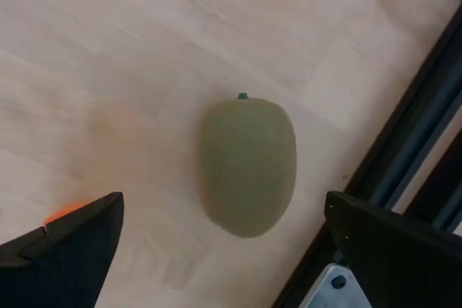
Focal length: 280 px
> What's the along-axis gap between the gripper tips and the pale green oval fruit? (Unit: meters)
0.034
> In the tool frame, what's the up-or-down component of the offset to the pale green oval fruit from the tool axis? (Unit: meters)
0.009 up
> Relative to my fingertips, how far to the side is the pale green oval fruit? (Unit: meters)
0.015 right
